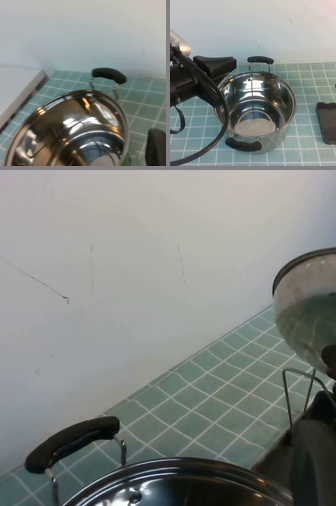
### what is distance between the point at [38, 438] and the point at [228, 477]
Measure in cm. A rough figure will do. Leave out the unit.
25

### Camera-to-point at [119, 272] range, in cm? A rough figure will do. Leave out the unit.
49

### in the picture how much farther away the point at [38, 438] is than the point at [21, 220]
Measure in cm. A rough figure will do. Leave out the unit.
13

### Find the distance between the point at [228, 477] and the camera. Measure in cm. A rough figure will do. Leave out the unit.
36

### Between the point at [84, 184] and the point at [83, 462], how much farther out is the latter, in cm? A rough figure will do. Leave out the unit.
13

### Say whether the point at [77, 291] is located less than 90 cm from the camera that shot this. (Y/N)
Y

